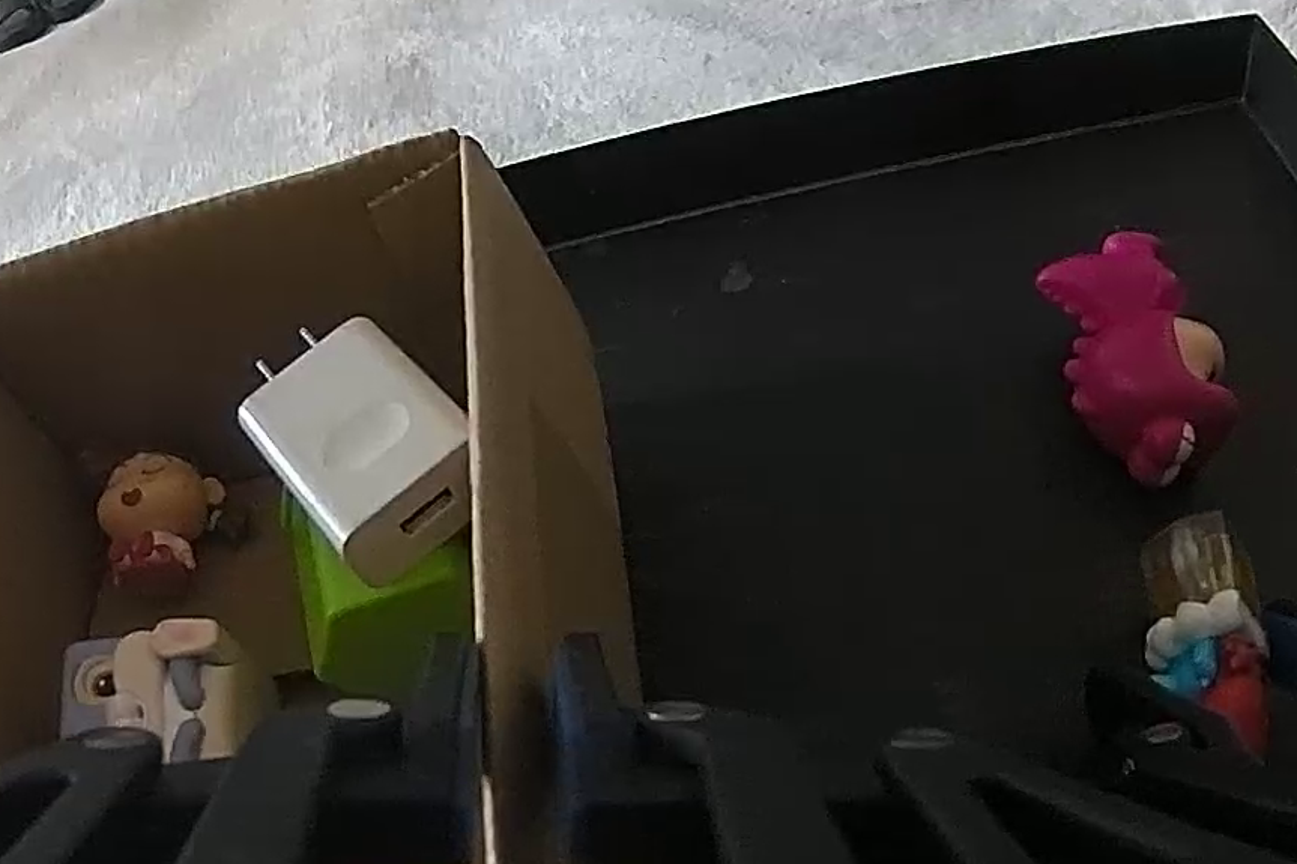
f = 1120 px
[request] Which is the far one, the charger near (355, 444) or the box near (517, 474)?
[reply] The charger.
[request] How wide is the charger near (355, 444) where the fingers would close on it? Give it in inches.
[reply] About 1.4 in.
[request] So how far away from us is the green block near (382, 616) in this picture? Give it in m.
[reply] About 0.224 m.
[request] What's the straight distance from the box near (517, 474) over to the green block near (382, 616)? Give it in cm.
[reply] About 5.5 cm.
